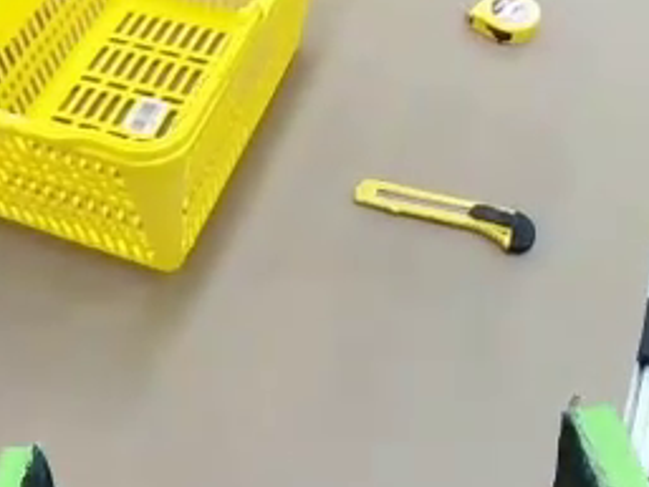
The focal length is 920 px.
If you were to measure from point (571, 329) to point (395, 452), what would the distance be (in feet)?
0.545

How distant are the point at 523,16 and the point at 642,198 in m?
0.217

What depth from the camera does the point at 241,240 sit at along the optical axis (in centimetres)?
70.3

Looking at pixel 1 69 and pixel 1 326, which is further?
pixel 1 69

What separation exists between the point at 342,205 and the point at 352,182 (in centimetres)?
2.5

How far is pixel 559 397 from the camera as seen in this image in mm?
635

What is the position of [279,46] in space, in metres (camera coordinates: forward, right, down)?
(0.707, -0.035, -0.155)

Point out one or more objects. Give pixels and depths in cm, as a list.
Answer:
- basket (109, 34): 82.3 cm
- tape measure (501, 13): 83.5 cm
- knife (445, 218): 71.2 cm

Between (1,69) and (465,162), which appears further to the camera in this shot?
(465,162)

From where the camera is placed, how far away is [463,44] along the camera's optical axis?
83.7 cm

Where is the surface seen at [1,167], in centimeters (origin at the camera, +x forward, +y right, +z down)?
(60.0, -22.2, -5.0)

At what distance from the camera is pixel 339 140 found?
76.4 cm

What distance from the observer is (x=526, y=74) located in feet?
2.678

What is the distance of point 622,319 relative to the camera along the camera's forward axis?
2.204ft

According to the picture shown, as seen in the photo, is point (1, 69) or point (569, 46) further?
point (569, 46)

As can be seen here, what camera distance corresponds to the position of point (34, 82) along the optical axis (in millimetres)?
752

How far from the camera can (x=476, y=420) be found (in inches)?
24.57

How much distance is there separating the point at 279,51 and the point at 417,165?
0.148 metres
